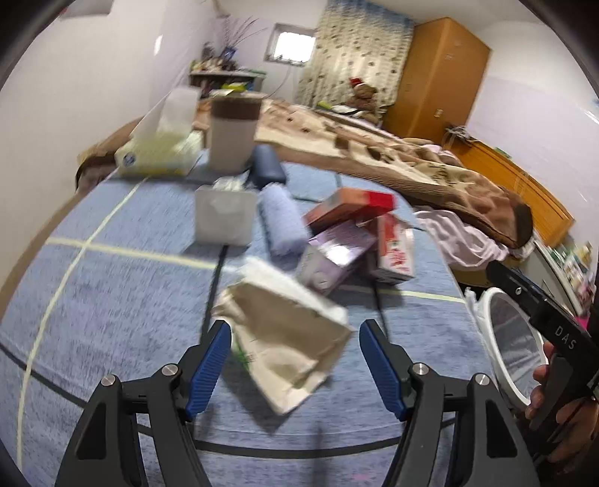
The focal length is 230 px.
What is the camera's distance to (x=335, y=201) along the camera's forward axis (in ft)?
0.64

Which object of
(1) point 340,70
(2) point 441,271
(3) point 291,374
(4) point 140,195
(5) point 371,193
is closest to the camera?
(3) point 291,374

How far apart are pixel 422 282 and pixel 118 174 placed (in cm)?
49.7

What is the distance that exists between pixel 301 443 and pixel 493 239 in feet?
3.02

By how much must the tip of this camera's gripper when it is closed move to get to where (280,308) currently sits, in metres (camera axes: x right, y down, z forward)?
(-0.010, -0.005, 0.019)

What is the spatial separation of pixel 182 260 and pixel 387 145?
3.860ft

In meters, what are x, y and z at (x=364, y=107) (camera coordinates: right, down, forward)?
(0.728, -1.675, 2.003)

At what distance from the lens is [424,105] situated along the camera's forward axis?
55.56 inches

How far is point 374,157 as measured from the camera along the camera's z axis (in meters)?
0.82

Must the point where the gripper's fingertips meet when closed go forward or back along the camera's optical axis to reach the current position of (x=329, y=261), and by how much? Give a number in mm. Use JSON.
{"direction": "forward", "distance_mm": 48}

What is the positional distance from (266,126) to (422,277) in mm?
791

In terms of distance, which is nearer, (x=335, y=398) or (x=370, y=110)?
(x=335, y=398)

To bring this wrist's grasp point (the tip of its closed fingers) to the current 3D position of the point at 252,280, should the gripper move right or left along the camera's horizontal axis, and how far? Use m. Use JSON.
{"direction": "left", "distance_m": 0.030}

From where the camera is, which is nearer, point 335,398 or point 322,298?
point 335,398

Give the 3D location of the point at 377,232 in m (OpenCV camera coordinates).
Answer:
(0.080, -0.030, 0.221)

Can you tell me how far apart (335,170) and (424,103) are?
68.40 inches

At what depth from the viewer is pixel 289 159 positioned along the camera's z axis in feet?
1.83

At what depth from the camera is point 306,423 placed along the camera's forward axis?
0.13m

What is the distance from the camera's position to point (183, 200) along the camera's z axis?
0.869 ft

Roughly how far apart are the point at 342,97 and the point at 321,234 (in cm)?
262.6

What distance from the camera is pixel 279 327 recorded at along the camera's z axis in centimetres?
15.2

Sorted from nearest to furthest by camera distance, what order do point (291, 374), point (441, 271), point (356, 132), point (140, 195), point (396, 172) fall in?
point (291, 374) → point (140, 195) → point (441, 271) → point (396, 172) → point (356, 132)

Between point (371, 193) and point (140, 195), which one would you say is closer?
point (371, 193)

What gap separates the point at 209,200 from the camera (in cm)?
19.9

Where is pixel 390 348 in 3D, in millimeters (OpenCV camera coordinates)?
(38, 35, 84)

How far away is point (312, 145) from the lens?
0.71 meters

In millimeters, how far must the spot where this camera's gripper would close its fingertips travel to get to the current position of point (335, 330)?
33
